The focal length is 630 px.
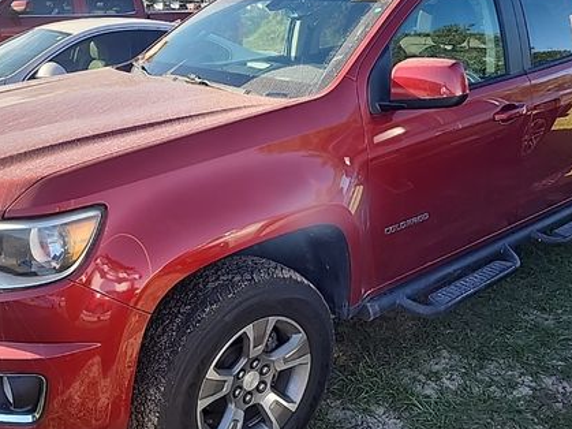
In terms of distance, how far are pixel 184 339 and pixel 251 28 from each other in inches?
71.5

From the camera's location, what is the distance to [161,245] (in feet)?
6.21

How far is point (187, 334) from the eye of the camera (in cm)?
202

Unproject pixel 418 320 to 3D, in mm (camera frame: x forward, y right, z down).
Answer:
(3601, 747, 595)

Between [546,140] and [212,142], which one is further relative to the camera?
[546,140]

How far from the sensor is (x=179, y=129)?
213 cm

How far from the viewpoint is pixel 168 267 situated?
1920 mm

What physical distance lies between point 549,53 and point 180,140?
245 cm

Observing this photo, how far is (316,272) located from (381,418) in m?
0.72

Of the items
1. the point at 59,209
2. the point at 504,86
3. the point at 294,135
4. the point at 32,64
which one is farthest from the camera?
the point at 32,64

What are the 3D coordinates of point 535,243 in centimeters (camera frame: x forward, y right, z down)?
(462, 182, 21)

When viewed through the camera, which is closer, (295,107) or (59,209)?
(59,209)

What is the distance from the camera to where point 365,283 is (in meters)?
2.70

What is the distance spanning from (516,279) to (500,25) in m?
1.69

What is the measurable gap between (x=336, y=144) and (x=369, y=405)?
48.2 inches

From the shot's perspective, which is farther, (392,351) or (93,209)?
(392,351)

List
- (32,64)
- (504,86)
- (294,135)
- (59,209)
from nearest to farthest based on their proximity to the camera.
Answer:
(59,209)
(294,135)
(504,86)
(32,64)

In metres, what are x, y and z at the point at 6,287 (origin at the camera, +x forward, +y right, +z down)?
(1.78, -0.79, 0.21)

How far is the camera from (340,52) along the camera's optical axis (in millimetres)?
2626

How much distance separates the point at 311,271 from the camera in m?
2.64

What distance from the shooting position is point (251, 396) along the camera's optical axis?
2347 millimetres

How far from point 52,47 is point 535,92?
4.40 meters

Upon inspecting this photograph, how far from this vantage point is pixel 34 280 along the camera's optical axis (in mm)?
1782
